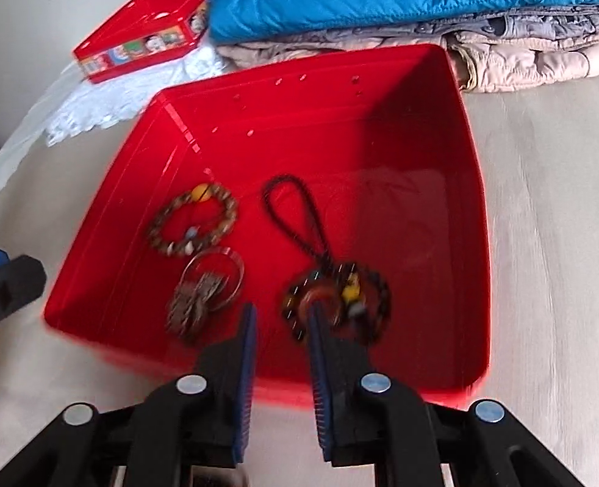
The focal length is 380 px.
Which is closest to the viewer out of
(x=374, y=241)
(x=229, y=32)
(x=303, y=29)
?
(x=374, y=241)

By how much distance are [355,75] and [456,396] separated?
23.5 cm

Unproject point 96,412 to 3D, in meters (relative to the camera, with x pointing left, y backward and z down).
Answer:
(0.043, -0.067, 0.038)

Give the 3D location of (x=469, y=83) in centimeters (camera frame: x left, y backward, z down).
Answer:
(-14.4, -26.9, -13.0)

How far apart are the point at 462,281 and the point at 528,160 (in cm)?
11.3

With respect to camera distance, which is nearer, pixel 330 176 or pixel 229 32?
pixel 330 176

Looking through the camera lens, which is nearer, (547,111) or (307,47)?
(547,111)

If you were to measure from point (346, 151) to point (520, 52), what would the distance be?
186mm

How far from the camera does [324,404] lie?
75mm

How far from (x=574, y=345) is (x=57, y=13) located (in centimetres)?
104.5

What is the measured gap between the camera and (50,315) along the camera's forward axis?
0.657 feet

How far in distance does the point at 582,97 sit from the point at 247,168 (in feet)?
1.011

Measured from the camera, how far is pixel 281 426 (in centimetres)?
19.2

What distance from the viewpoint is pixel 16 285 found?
4.42 inches

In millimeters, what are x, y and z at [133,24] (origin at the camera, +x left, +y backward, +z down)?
(313, -571, -412)

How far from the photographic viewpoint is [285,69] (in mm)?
270

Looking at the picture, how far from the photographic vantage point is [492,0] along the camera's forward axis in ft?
0.802

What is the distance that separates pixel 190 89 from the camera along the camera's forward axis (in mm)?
295

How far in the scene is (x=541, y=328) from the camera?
175 mm

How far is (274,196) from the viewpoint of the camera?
0.930ft

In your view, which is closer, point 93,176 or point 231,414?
point 231,414

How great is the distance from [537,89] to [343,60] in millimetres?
178

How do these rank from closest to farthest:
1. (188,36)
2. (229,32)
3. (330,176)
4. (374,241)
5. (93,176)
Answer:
(374,241) → (330,176) → (229,32) → (93,176) → (188,36)
